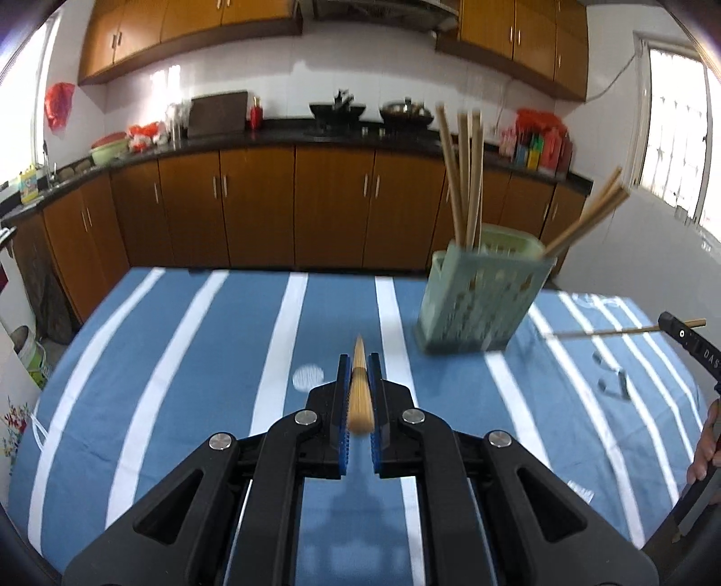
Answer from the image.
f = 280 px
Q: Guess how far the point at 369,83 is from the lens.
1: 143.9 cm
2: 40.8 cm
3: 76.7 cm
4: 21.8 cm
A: 1
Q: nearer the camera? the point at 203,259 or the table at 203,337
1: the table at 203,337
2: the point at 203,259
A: 1
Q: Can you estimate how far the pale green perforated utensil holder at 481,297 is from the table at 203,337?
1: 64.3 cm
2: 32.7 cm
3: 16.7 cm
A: 2
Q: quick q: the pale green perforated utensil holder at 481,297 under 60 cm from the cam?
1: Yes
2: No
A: 1
